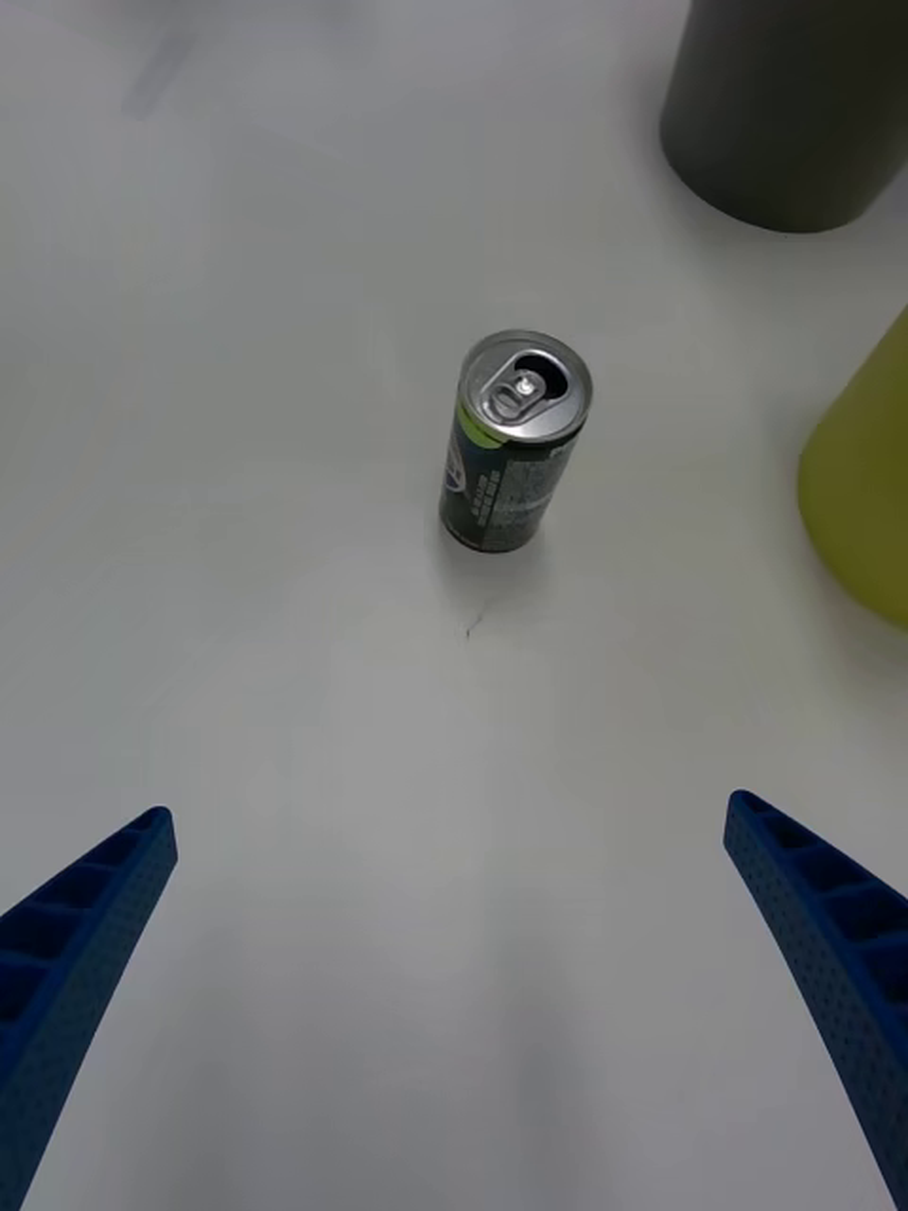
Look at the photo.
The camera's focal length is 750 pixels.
The small black can near (x=513, y=445): how wide? Give it in cm. No need to be exact. Say it as you would aloud.
five centimetres
Which of the green bin near (x=869, y=483) and the gray bin near (x=797, y=105) is at the greater distance from the camera?
the gray bin
What's the distance between the green bin near (x=869, y=483) and the gray bin near (x=797, y=105)? Give it in cm. No need to be exact. Say it as you would aloud.
twenty-three centimetres
depth of the small black can near (x=513, y=445)
Give it in cm. No need to be exact. Say it as you would aloud.
twenty-eight centimetres
